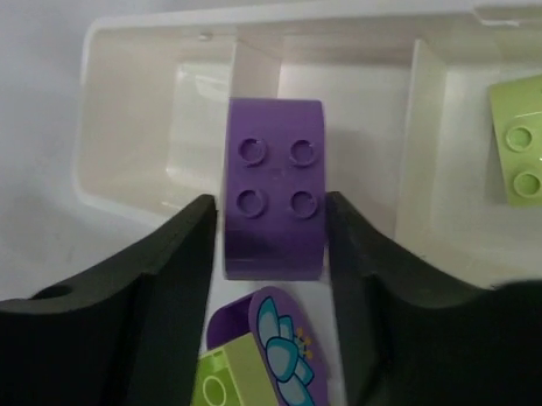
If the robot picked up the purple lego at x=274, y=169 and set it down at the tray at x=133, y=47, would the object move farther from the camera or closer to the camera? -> farther
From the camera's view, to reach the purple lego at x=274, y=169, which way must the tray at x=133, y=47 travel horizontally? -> right
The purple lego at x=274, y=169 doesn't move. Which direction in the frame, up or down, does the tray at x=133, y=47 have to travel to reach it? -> down
